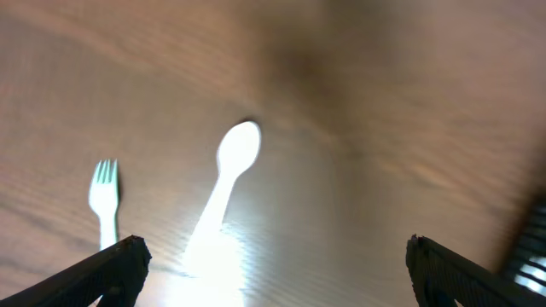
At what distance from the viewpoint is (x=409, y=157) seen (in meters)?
0.29

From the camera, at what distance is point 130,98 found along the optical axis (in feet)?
0.93

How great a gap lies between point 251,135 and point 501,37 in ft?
0.93

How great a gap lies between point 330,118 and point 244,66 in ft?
0.34

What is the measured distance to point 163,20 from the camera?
28.1cm

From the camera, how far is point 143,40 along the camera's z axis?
0.28 metres

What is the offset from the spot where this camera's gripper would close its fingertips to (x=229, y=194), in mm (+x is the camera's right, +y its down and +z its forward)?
(-47, 8, 192)

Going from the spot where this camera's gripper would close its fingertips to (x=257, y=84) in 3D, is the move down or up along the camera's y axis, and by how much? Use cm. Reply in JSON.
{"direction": "up", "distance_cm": 10.5}

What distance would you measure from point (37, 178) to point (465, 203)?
451 millimetres

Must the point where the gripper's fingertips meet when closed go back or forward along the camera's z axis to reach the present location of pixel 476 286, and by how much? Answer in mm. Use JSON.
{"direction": "back", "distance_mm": 31}

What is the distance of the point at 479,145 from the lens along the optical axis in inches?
11.56

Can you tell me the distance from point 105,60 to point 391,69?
29.5 centimetres

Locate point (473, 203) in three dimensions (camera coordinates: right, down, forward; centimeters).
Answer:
(21.4, 5.3, 29.6)

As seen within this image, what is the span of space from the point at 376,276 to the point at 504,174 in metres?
0.18

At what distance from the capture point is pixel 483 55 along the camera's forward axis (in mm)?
291

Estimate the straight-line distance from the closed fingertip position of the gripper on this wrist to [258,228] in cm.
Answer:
20.0

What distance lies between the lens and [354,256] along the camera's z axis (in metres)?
0.29

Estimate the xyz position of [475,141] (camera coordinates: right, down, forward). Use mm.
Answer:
(214, -13, 293)

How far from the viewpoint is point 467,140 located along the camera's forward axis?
0.29 m

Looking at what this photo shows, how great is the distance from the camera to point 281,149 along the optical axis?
11.34 inches

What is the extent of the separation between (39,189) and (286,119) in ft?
0.87

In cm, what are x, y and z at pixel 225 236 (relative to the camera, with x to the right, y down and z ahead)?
(-5.2, 8.6, 28.9)
